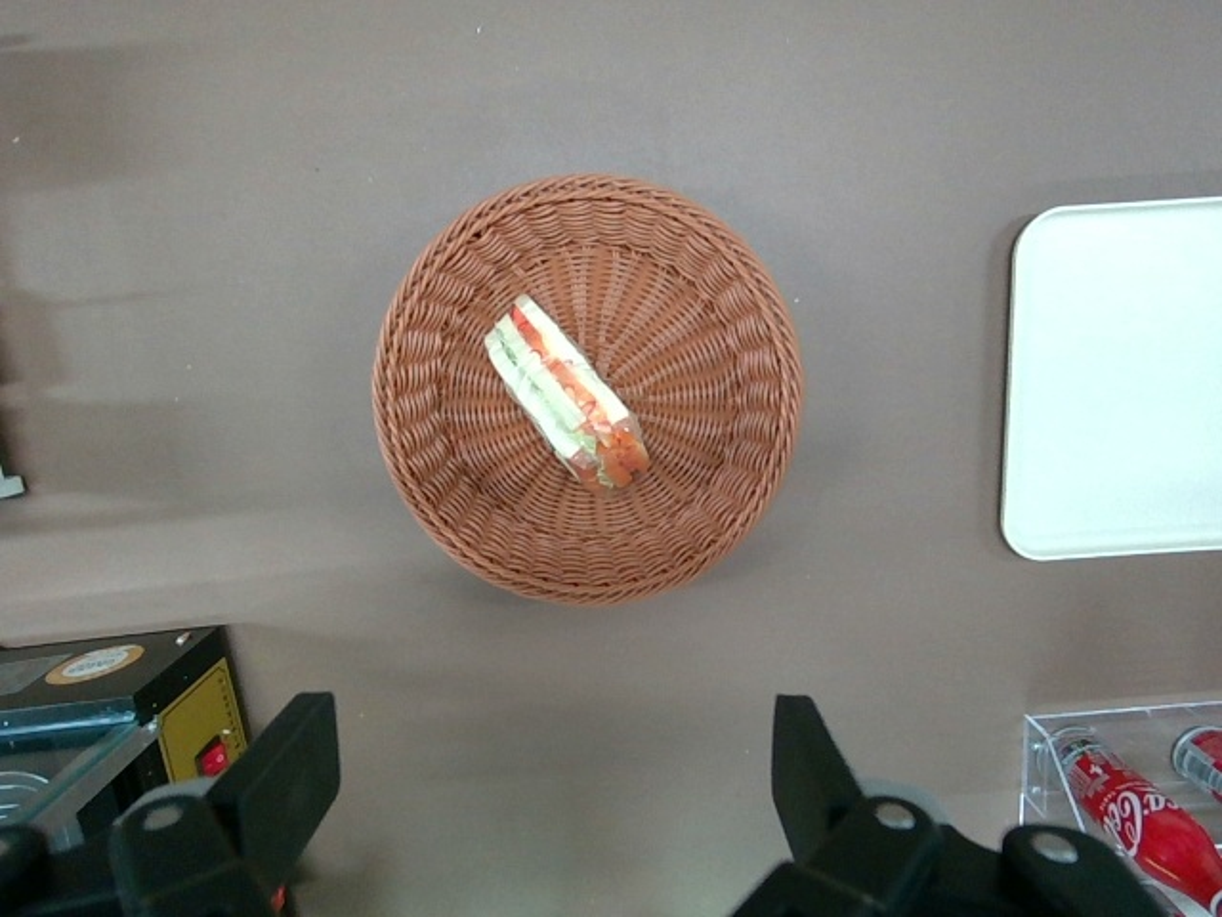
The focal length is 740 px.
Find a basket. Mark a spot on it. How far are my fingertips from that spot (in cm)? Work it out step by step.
Where the fingertips would meet: at (561, 705), depth ≈ 16.3 cm
Basket: at (459, 478), depth ≈ 55.6 cm
Forward = object depth - fingertip depth = 55.6 - 16.3 = 39.3 cm
Right of the fingertips ≈ -10.6 cm
Down from the fingertips ≈ -4.5 cm
Distance = sqrt(forward^2 + right^2 + down^2) = sqrt(39.3^2 + (-10.6)^2 + (-4.5)^2) = 41.0 cm
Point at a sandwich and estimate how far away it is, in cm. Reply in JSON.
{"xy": [564, 390], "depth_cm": 46.4}
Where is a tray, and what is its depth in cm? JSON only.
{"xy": [1117, 383], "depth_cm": 55.7}
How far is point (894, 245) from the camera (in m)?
0.54
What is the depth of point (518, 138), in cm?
52.3
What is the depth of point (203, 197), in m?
0.53
